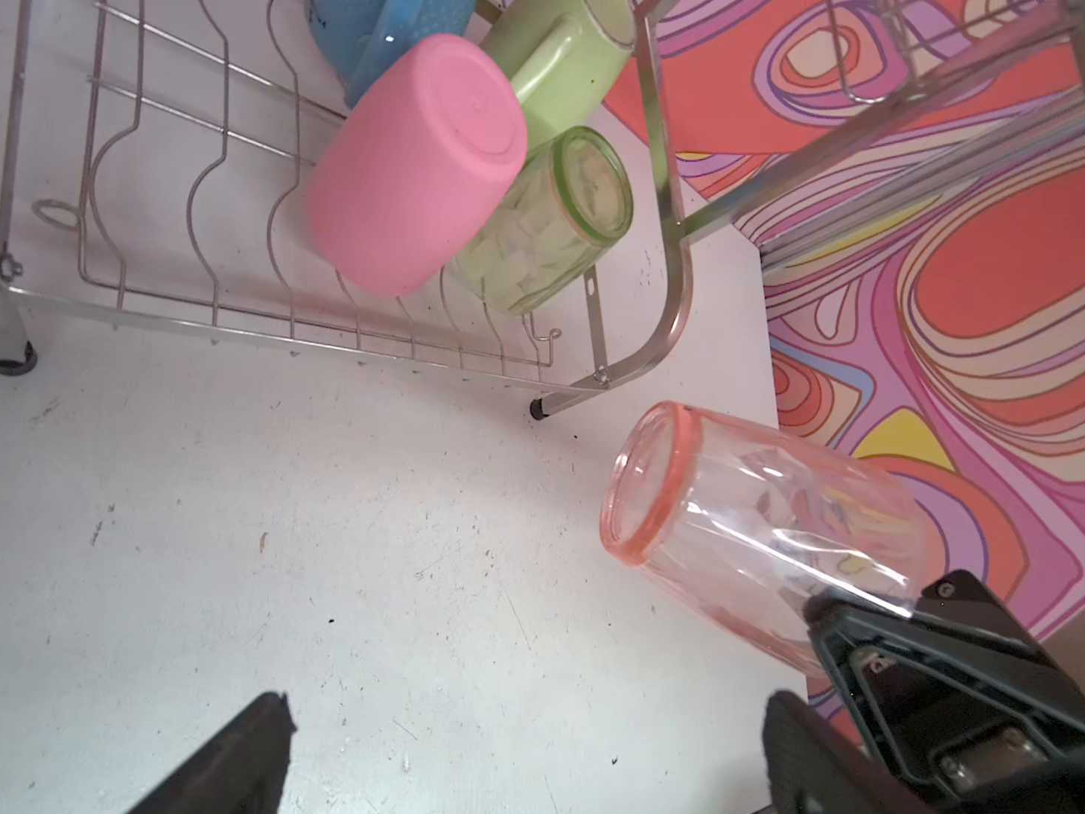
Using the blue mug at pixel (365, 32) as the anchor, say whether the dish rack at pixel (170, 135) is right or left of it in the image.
left
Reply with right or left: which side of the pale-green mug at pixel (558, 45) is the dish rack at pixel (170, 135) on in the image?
left
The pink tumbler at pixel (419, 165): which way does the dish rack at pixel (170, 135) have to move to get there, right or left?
right
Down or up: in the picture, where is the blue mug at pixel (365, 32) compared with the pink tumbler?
up
